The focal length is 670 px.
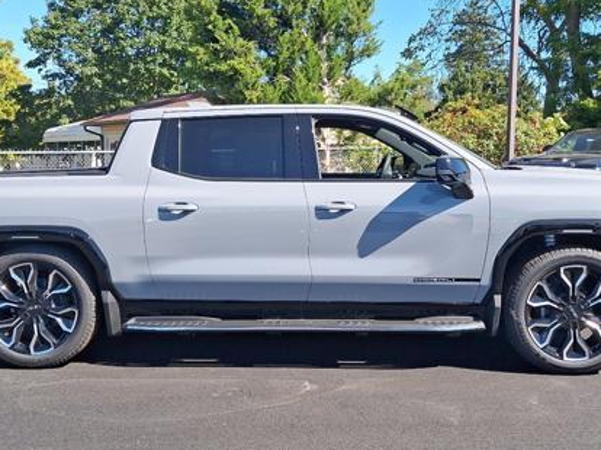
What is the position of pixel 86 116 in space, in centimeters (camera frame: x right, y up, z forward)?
(-1481, 748, 4560)

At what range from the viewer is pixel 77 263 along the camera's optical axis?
467 centimetres

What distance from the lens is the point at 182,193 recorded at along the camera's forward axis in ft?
15.0

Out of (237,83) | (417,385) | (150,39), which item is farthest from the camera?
(150,39)

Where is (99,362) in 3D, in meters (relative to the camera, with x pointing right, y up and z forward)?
(-1.49, -1.02, 4.89)

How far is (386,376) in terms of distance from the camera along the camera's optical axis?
4.57 meters

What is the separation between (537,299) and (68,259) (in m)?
3.26

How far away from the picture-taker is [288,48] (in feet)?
69.2

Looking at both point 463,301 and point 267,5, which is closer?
point 463,301

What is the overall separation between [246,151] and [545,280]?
223 centimetres

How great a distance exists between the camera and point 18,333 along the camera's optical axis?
467 centimetres

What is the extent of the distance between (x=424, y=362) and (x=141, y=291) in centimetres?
210

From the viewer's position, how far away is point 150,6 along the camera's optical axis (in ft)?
148

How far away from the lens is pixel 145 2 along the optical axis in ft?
148

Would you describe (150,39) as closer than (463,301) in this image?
No

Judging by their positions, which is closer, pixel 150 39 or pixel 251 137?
pixel 251 137

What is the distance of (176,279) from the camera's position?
462 cm

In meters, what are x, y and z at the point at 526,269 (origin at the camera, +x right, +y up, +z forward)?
(1.52, -0.30, 4.60)

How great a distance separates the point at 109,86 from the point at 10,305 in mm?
43143

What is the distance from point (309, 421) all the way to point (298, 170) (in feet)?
5.66

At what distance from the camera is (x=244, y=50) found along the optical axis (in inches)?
826

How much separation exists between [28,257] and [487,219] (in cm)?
317

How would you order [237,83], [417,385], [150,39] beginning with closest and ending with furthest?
[417,385]
[237,83]
[150,39]
